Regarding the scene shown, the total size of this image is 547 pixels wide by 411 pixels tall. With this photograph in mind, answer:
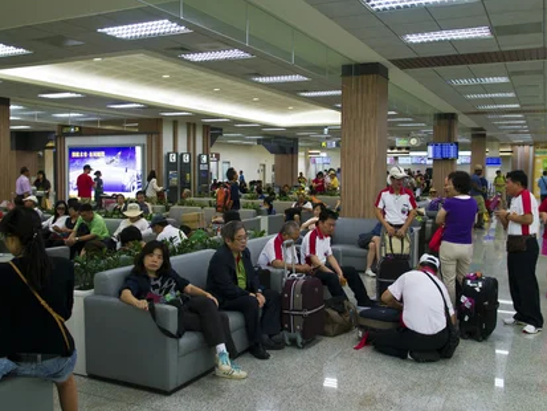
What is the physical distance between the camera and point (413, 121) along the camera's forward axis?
19.8 metres

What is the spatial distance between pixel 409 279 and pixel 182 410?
7.06 ft

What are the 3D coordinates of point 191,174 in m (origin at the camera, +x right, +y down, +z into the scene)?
(-3.13, -1.19, 22.04)

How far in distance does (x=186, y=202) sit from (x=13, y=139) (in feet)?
53.6

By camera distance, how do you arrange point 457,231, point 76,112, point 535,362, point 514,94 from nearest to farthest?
point 535,362, point 457,231, point 514,94, point 76,112

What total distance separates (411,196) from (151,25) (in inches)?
167

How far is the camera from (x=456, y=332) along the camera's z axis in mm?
5064

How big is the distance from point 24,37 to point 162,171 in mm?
12932

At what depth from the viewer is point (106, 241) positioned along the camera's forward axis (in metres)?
7.76

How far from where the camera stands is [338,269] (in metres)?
6.24

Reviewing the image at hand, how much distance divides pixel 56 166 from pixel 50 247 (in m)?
15.6

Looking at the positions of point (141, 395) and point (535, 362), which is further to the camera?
point (535, 362)

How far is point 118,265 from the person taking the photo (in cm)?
512

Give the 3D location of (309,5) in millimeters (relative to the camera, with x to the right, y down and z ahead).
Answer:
(452, -2519, 7290)

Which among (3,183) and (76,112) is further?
(76,112)

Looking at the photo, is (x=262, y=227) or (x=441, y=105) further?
(x=441, y=105)

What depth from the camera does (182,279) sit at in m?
4.70

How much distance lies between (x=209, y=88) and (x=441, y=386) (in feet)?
43.6

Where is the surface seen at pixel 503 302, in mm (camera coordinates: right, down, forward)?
(2828, 1194, 7119)

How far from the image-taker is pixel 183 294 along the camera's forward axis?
15.3 feet

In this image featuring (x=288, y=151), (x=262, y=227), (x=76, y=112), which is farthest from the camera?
(x=288, y=151)

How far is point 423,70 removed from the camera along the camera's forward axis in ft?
37.4

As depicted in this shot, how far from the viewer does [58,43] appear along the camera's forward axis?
8.38 m
